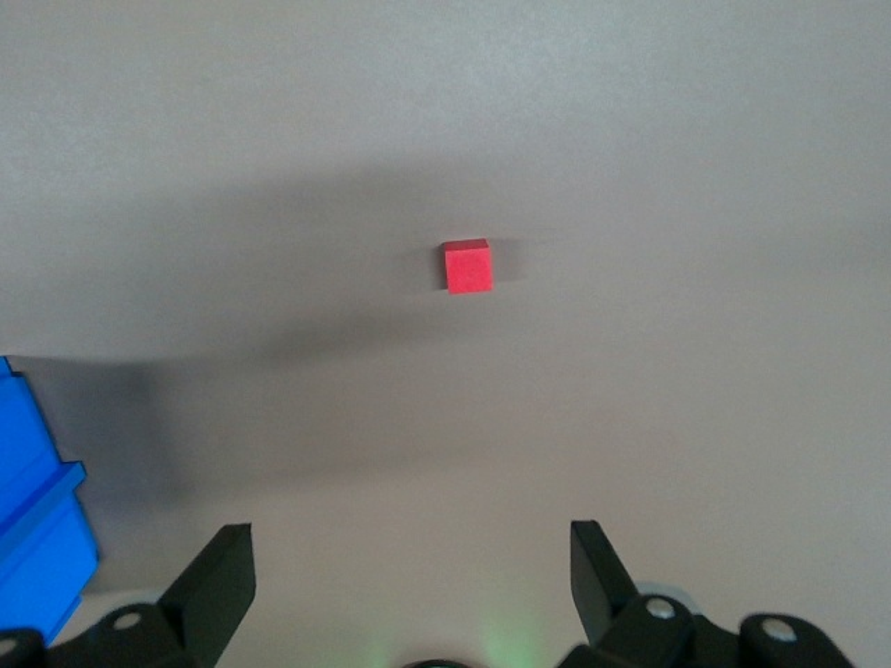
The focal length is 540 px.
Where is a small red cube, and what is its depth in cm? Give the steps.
Location: (468, 258)
Endpoints: (466, 240), (470, 291)
Apparent span = √((470 − 466)² + (291 − 240)²) = 51 px
Actual span ≈ 4.1 cm
Distance from the camera = focal length × actual span ÷ apparent span = 540 × 4.1 ÷ 51 = 43.4 cm
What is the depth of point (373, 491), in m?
0.540
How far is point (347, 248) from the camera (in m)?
0.448
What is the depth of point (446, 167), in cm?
42.6
